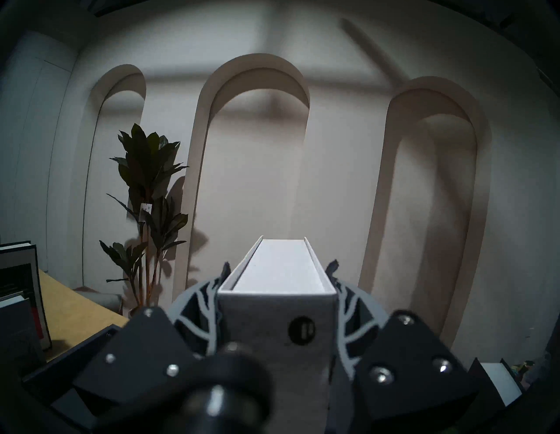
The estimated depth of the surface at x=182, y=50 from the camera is 1.45 m.
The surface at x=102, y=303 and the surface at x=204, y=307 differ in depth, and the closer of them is the surface at x=204, y=307.
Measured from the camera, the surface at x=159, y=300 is 1.56 m away.
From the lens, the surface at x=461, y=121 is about 1.34 m away.
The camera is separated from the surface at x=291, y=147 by 1.55 m.
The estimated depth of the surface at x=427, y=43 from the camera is 1.17 m.
